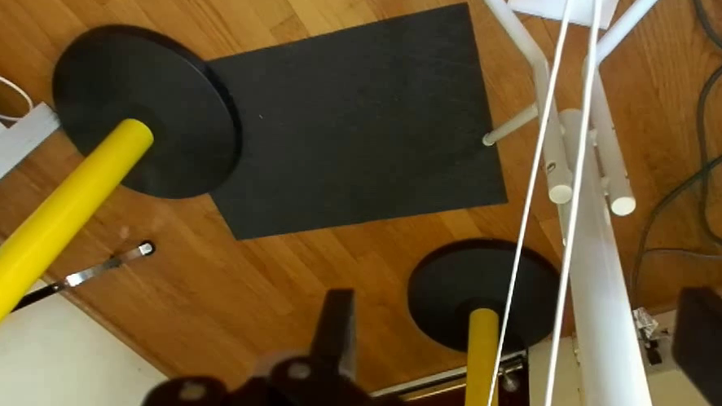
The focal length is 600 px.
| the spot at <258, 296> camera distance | 150.2 cm |
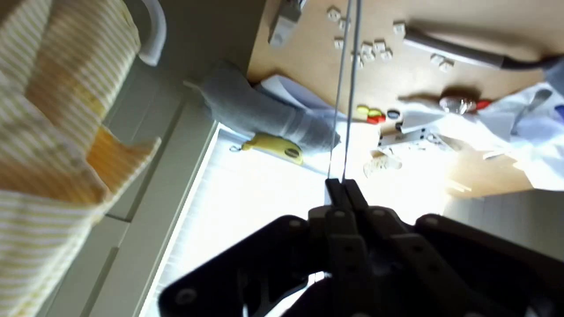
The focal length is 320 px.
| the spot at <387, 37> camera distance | 55.3 cm |
